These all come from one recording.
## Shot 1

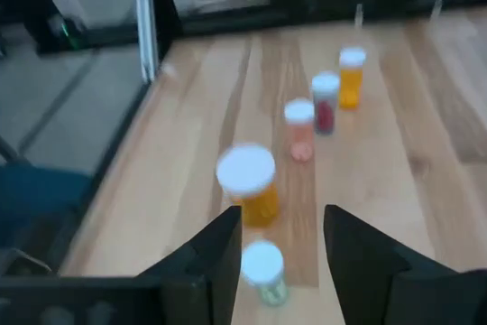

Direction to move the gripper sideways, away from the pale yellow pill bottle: left.
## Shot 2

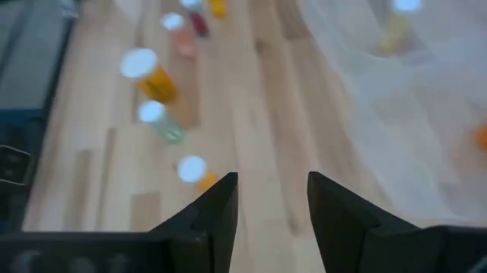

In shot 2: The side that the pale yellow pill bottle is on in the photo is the left.
